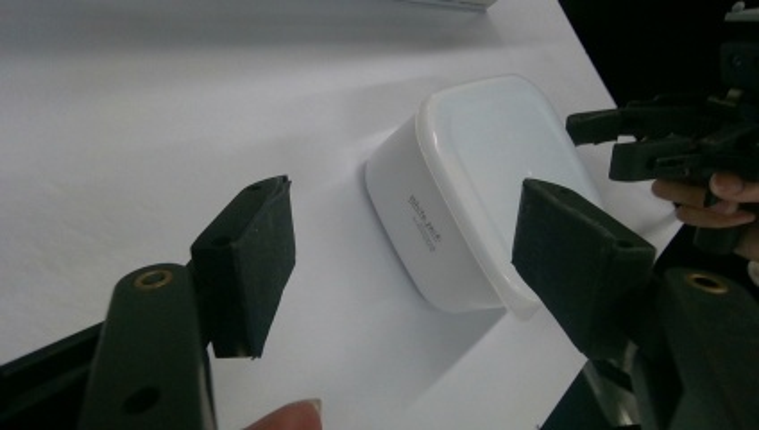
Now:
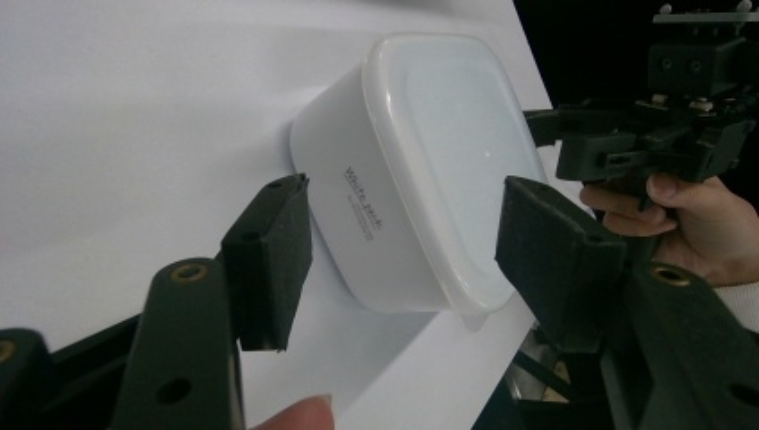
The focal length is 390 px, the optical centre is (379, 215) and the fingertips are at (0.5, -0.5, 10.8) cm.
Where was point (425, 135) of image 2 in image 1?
[470, 164]
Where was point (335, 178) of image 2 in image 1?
[402, 204]
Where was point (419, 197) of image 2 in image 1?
[468, 214]
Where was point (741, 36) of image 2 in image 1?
out of view
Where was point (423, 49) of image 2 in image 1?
[467, 95]
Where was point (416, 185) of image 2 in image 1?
[465, 204]
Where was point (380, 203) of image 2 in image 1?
[437, 220]
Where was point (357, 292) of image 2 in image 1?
[427, 296]
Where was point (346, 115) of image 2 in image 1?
[405, 154]
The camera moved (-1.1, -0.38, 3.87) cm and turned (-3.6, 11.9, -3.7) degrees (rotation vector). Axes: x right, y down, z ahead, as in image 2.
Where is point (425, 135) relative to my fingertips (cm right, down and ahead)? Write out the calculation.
In image 1: (470, 164)
Lens distortion: small
Without the rotation = (470, 164) rotated by (3.6, -11.9, 3.7) degrees = (392, 144)
Parallax in x = 392 - 425 = -33 px
Pixels from centre = 392 - 379 = 13 px
Depth = (focal length * move right - pixels from centre * move ahead) / parallax = (390 * (-1.1) - 13 * 3.87) / (-33) = (-429 - 50.31) / (-33) = -479.31 / (-33) = 14.5 cm
Right of the camera = (x - centre x) * depth / focal length = (425 - 379) * 14.5 / 390 = 1.7 cm
Down from the camera = (y - centre y) * depth / focal length = (135 - 215) * 14.5 / 390 = -3.0 cm
From the fingertips = (right, down, depth) - fingertips = (1.7, -3.0, 14.5) - (0.5, -0.5, 10.8) = (1.2, -2.5, 3.7) cm
Between the fingers? no
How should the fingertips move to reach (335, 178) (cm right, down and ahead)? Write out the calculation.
In image 1: (402, 204)
Lens distortion: small
Without the rotation = (402, 204) rotated by (3.6, -11.9, 3.7) degrees = (322, 178)
Parallax in x = 322 - 335 = -13 px
Pixels from centre = 322 - 379 = -57 px
Depth = (focal length * move right - pixels from centre * move ahead) / parallax = (390 * (-1.1) - (-57) * 3.87) / (-13) = (-429 - (-220.59)) / (-13) = -208.41 / (-13) = 16.0 cm
Right of the camera = (x - centre x) * depth / focal length = (335 - 379) * 16.0 / 390 = -1.8 cm
Down from the camera = (y - centre y) * depth / focal length = (178 - 215) * 16.0 / 390 = -1.5 cm
From the fingertips = (right, down, depth) - fingertips = (-1.8, -1.5, 16.0) - (0.5, -0.5, 10.8) = (-2.3, -1.0, 5.2) cm
Between the fingers? no
